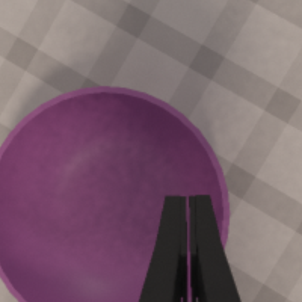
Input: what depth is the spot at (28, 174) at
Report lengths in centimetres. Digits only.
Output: 26.3
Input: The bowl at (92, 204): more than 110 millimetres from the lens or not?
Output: Yes
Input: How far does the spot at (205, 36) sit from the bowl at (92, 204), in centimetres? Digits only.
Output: 11.2
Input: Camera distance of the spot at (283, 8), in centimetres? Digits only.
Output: 26.5
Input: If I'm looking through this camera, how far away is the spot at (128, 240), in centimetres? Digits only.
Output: 26.7
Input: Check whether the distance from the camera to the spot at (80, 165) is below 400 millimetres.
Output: Yes
